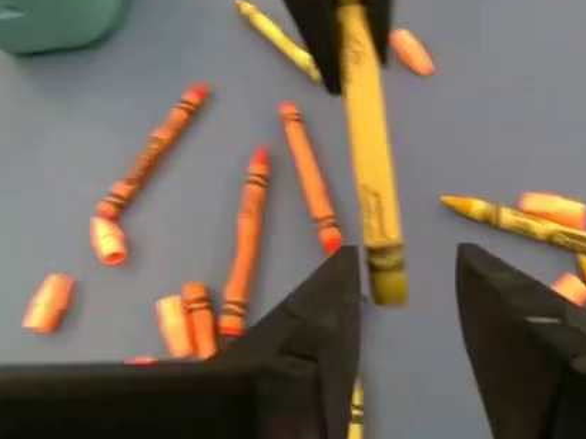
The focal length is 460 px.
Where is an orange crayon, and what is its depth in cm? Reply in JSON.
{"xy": [238, 307], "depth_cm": 19.4}
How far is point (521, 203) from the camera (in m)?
0.199
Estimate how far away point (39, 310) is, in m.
0.204
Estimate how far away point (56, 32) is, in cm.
27.8
